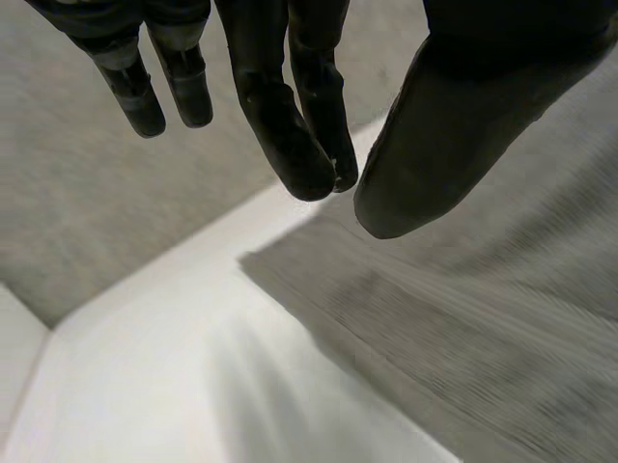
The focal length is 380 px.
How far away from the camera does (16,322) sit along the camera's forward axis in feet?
1.82

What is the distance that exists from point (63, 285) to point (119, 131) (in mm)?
275

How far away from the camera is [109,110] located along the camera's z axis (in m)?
0.60

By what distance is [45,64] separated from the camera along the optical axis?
0.56 meters

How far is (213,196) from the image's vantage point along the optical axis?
2.299 ft

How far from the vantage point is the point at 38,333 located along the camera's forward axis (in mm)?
583

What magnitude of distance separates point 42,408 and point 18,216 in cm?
32.2

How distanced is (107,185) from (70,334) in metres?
0.24

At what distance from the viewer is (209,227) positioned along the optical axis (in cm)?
69.6

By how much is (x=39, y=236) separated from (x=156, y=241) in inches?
6.98

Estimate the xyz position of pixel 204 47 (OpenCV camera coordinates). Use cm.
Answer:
(-17.8, -31.6, 63.5)

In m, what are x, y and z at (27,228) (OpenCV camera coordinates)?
(-0.447, -0.010, 0.595)

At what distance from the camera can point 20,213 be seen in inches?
23.08

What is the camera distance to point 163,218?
0.67 metres

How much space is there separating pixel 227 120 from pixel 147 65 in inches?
5.96

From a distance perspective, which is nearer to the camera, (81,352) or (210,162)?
(81,352)

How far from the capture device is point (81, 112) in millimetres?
587

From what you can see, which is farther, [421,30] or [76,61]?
[421,30]

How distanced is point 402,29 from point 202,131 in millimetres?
465

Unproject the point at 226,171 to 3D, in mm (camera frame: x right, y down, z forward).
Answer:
(-154, -117, 700)

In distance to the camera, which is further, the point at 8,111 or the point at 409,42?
the point at 409,42
